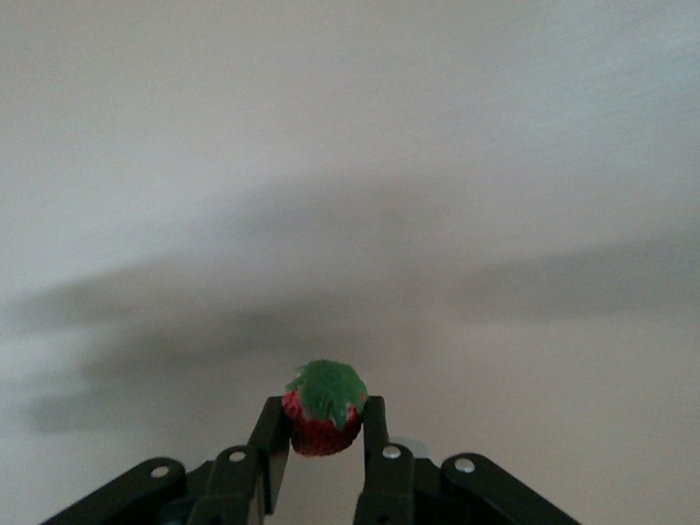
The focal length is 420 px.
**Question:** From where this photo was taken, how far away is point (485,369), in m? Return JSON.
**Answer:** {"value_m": 0.266}

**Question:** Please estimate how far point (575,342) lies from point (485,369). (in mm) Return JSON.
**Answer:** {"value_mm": 55}

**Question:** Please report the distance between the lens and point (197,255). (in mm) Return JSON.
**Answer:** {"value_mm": 293}

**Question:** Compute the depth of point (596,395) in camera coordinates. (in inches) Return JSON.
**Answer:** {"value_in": 10.0}

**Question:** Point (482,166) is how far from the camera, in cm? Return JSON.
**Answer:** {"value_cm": 23.7}

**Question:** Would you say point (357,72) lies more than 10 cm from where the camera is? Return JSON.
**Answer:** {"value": true}

